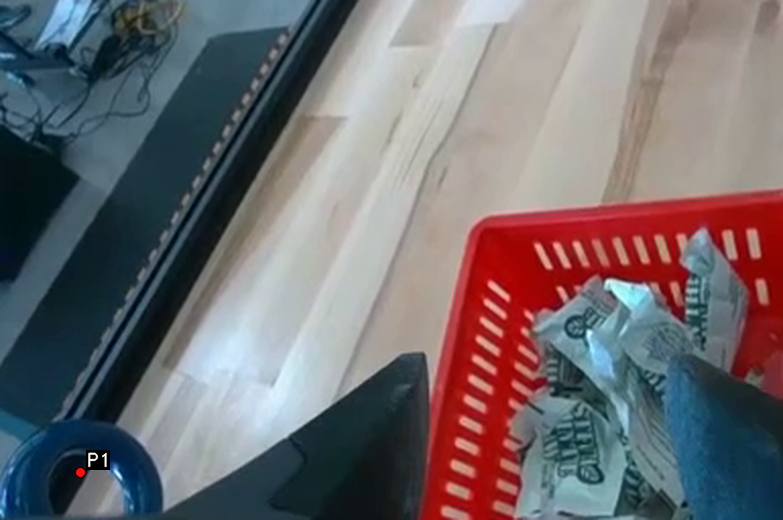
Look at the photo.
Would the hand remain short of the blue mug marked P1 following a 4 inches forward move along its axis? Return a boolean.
true
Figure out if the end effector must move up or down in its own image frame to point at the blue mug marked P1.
down
